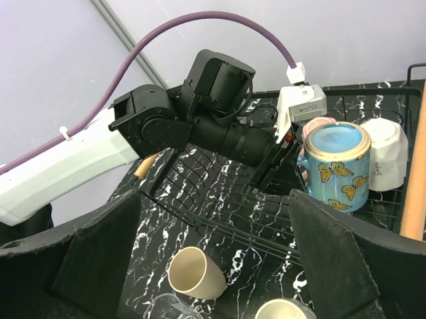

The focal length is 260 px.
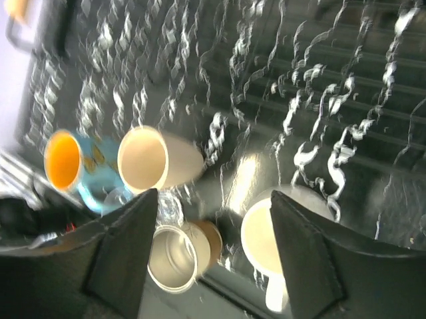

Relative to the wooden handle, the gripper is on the right.
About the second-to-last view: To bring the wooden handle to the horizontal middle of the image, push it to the left.
